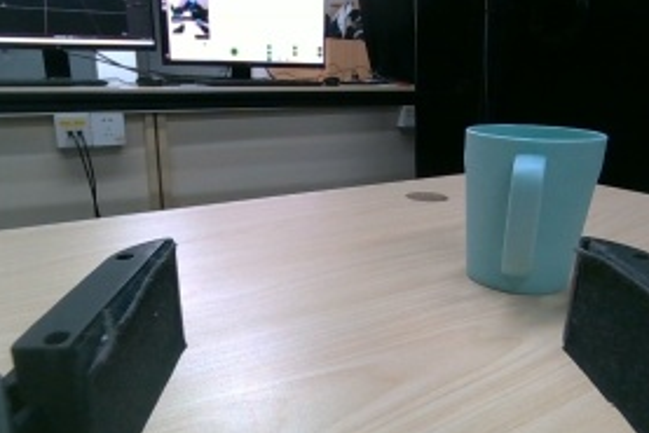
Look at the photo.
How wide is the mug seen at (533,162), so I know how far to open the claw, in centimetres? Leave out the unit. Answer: 7.1
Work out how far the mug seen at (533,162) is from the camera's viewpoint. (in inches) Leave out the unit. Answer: 10.9
